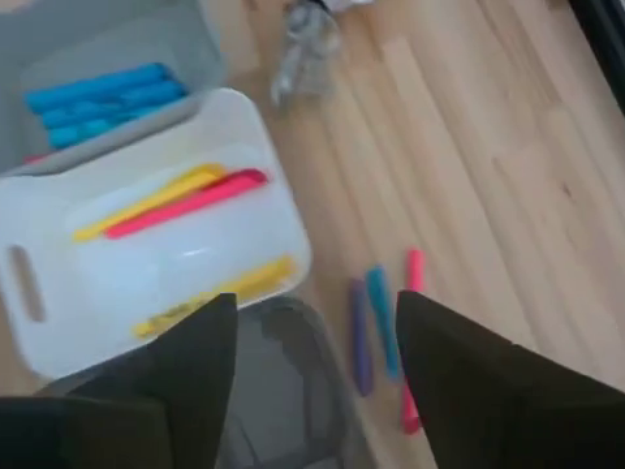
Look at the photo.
Suppose something hits the yellow marker @ column 206, row 173 on the side next to the blue marker @ column 376, row 278. Does the yellow marker @ column 206, row 173 move left or right in the image? -> Left.
Suppose the robot is aiming for the yellow marker @ column 206, row 173 but is positioned above the blue marker @ column 376, row 278 by mistake. To fix this, should it move left or right? -> Left.
If a level laser beam moves downward across the image from its top, which of the blue marker @ column 376, row 278 or the yellow marker @ column 206, row 173 does it cross first? -> The yellow marker.
